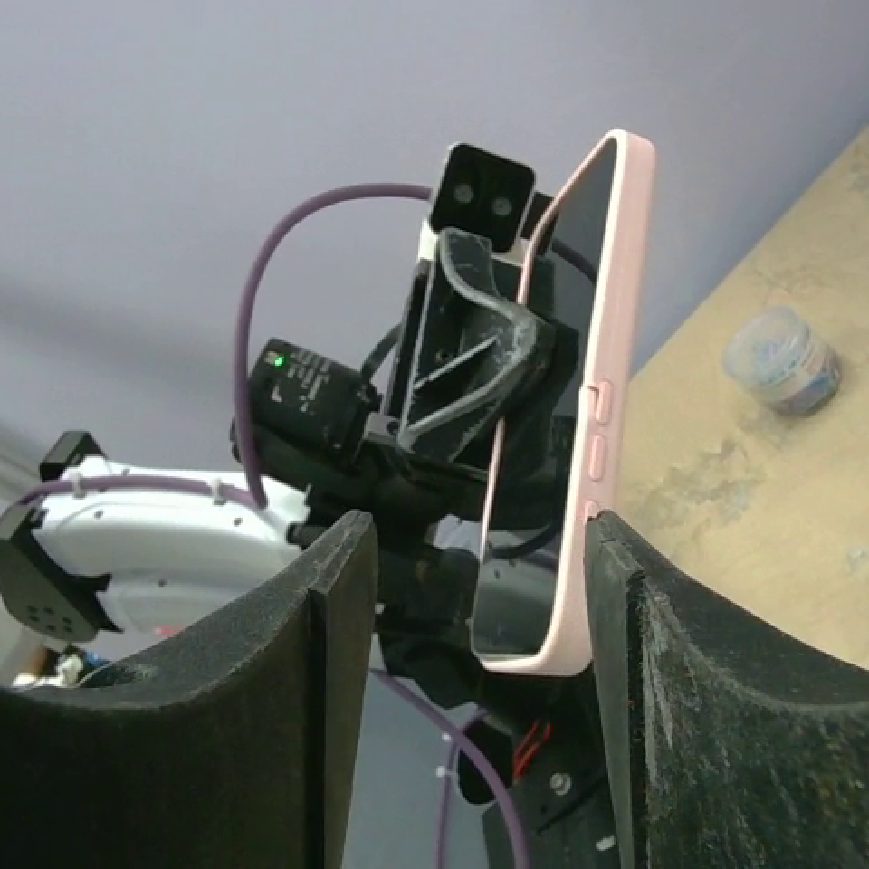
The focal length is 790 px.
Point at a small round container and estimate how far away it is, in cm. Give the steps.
Pixel: (781, 362)
Opposite edges: (744, 326), (823, 404)
Span in pixels = √((823 − 744)² + (404 − 326)²) = 111 px
True span ≈ 7.2 cm
Depth = focal length × true span / span in pixels = 790 × 7.2 / 111 = 51.2 cm
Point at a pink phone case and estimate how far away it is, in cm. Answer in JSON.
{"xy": [562, 659], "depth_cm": 18.9}
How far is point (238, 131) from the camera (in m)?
0.637
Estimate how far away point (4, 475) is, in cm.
74.1
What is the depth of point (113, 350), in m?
0.713
